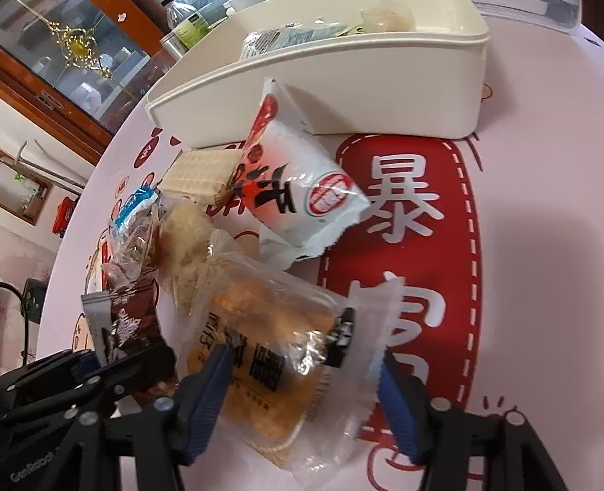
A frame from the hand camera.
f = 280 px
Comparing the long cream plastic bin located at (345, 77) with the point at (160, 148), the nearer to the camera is the long cream plastic bin located at (345, 77).
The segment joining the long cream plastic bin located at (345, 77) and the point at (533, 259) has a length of 15.2 centimeters.
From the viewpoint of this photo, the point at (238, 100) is 19.1 centimeters away.
